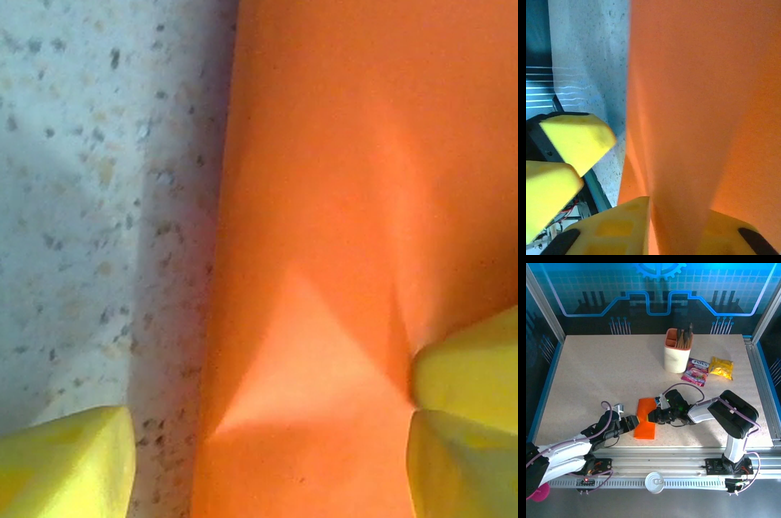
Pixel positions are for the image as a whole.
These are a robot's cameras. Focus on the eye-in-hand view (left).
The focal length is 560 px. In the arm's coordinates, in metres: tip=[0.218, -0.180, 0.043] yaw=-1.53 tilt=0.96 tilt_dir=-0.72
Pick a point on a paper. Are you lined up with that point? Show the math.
Paper: pixel (377, 163)
Where the gripper would land, going straight down: (156, 415)
Gap right in the image ≈ 0.034 m
Gap up in the image ≈ 0.055 m
Image right, in the arm's axes = (cos(yaw), sin(yaw)) = (cos(-1.53), sin(-1.53)) = (0.041, -0.999)
Image up, in the arm's axes = (-sin(yaw), cos(yaw)) = (0.999, 0.041)
Move = gap right · image right + gap up · image up = 0.034 · (0.041, -0.999) + 0.055 · (0.999, 0.041) = (0.056, -0.032) m
Target = tip + move = (0.218, -0.180) + (0.056, -0.032) = (0.274, -0.212) m
Distance to move = √(0.056² + (-0.032)²) = 0.064 m
Lined up (within 0.02 m)? 0.064 ≥ 0.02, so no
